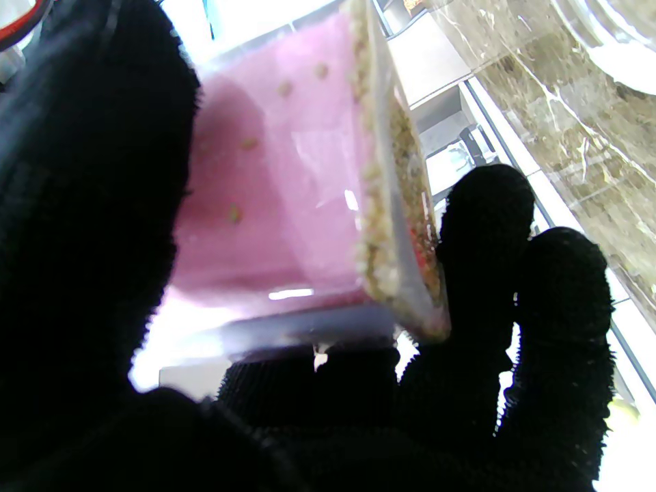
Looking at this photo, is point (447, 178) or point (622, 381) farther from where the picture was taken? Point (447, 178).
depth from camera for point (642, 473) 0.432 metres.
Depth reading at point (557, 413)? 0.091 metres.
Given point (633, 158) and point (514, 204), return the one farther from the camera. Point (633, 158).
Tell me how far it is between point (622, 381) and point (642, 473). 0.104 metres.
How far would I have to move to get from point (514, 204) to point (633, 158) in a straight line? 0.273 metres.
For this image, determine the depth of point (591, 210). 0.409 metres.
